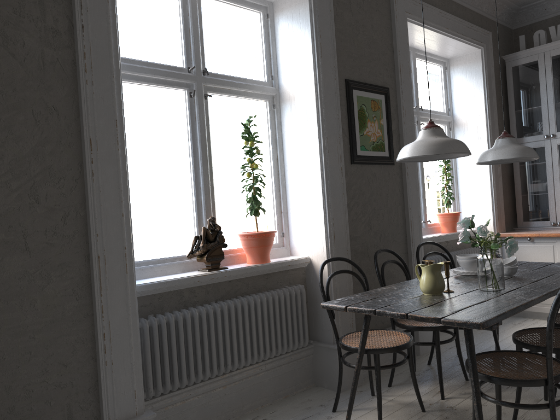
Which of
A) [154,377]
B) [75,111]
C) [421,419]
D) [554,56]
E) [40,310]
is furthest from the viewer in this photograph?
[554,56]

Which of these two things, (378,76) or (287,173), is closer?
(287,173)

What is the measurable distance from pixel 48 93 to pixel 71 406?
4.52ft

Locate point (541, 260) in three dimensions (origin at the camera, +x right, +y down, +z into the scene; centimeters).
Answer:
(232, 49, 467)

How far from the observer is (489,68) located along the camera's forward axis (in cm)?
507

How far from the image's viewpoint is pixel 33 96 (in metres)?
2.08

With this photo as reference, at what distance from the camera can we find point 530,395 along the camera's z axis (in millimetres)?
2965

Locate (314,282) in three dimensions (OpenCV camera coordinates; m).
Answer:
(0.09, 0.51, 3.38)

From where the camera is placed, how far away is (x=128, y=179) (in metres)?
2.35

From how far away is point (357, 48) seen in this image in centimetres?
362

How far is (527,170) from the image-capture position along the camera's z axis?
5.17 metres

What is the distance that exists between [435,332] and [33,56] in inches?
104

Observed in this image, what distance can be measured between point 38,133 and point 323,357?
2232 millimetres

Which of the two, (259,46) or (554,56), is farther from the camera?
(259,46)

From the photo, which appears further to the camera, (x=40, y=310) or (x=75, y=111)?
(x=75, y=111)

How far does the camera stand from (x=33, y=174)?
2067mm

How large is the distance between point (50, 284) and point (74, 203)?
368 mm

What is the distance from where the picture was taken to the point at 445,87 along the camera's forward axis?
525 centimetres

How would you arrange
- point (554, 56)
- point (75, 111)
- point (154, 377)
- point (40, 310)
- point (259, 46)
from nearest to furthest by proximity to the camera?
point (40, 310) < point (75, 111) < point (154, 377) < point (554, 56) < point (259, 46)

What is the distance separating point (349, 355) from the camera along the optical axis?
3.31 metres

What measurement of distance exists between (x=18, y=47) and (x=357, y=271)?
2.44 meters

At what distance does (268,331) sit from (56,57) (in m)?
1.91

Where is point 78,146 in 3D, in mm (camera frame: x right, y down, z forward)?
(-1011, -287, 2201)
